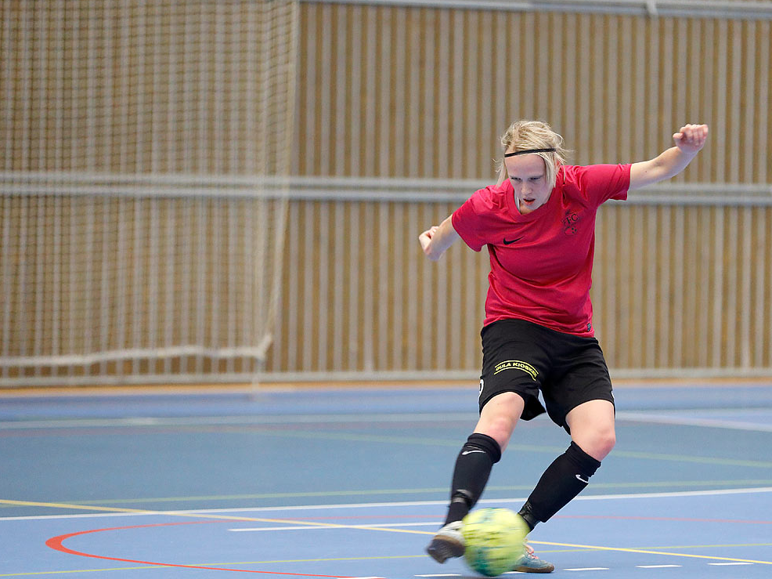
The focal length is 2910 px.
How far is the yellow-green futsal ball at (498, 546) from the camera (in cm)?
961.6
